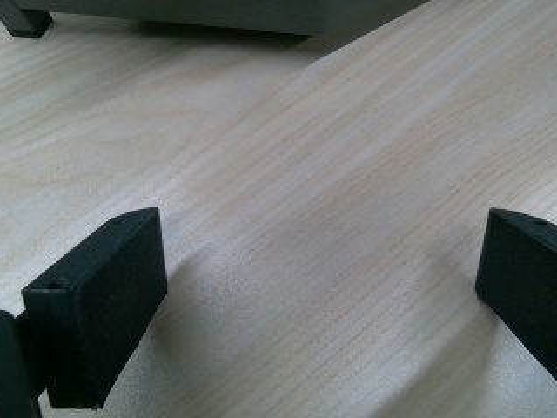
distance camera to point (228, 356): 93 mm
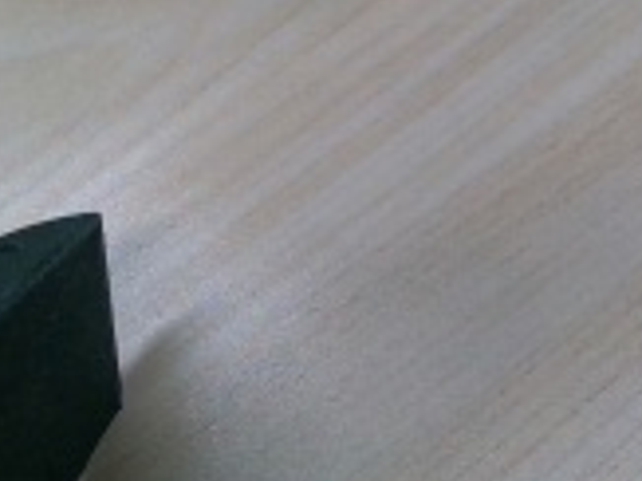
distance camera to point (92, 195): 119 mm
